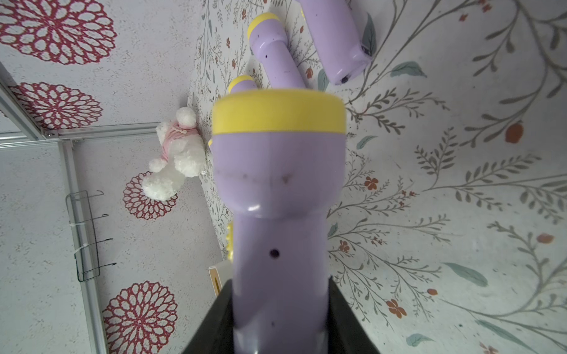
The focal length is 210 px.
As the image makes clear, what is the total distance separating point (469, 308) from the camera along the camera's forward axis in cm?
16.4

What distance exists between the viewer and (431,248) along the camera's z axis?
178 millimetres

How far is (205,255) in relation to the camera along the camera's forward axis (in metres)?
0.777

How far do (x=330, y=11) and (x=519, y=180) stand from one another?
17.7cm

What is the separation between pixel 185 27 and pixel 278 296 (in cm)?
64.6

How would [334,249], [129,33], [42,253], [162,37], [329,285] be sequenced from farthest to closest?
[42,253], [162,37], [129,33], [334,249], [329,285]

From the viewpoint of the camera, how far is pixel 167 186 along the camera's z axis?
1.746ft

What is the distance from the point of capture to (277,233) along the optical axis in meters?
0.067

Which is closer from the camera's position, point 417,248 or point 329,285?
point 329,285

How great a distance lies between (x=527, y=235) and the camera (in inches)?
5.19

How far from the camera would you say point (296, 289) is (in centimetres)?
7.0

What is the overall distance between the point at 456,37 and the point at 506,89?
44 millimetres

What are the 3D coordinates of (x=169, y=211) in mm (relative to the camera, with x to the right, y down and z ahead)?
(-423, 118, 763)

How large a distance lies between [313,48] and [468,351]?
11.75 inches

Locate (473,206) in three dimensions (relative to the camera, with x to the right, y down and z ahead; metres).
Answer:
(0.135, 0.020, 0.150)

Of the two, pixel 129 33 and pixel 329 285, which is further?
pixel 129 33

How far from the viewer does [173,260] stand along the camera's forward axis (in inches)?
28.46

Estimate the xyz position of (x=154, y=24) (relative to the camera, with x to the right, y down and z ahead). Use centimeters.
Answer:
(-30.8, -33.8, 48.7)

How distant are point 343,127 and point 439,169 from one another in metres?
0.135

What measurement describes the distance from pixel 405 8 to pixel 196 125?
2.090 feet

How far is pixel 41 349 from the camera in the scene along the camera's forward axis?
525 millimetres

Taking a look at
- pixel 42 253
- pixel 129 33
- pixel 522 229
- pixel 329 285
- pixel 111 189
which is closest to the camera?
pixel 329 285

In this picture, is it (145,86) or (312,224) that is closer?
(312,224)
